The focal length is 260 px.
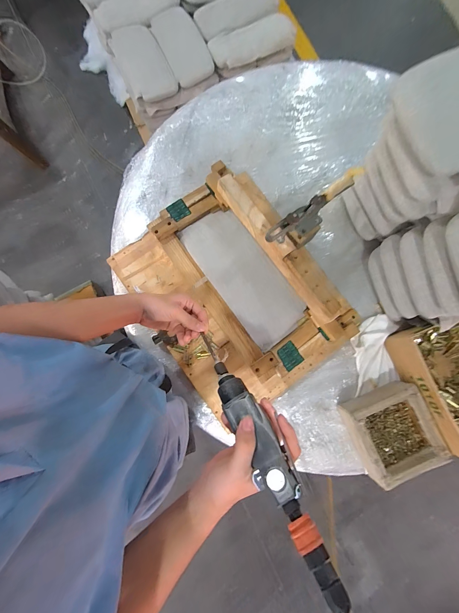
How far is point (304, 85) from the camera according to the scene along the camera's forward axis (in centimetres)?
77.7

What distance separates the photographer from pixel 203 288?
2.073 ft

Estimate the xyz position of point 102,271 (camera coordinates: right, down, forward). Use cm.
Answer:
(-76.5, -21.3, 155.6)

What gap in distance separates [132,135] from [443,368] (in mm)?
1980

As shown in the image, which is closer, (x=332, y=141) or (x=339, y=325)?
(x=339, y=325)

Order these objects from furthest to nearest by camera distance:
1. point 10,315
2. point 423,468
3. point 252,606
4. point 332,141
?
1. point 252,606
2. point 332,141
3. point 423,468
4. point 10,315

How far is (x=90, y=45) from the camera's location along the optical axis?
1.656 metres

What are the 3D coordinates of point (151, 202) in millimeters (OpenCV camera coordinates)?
(-219, -290, 721)

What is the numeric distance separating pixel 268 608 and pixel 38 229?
2.388 metres

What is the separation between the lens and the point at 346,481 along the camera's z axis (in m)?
1.414

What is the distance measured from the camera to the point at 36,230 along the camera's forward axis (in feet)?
5.277

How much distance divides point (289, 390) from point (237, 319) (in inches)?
9.04

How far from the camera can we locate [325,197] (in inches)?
20.37

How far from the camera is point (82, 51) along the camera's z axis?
1.697m

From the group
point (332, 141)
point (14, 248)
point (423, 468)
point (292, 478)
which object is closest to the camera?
point (292, 478)

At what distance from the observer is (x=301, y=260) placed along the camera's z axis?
0.549m

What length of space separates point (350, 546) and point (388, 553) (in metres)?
0.177

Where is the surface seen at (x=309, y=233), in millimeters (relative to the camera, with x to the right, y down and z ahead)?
(184, -167, 594)

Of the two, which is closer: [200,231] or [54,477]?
[54,477]

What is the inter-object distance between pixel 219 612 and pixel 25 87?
132.16 inches

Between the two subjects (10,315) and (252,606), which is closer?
(10,315)

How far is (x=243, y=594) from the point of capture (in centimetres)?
126.4

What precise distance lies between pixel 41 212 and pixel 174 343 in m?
1.603
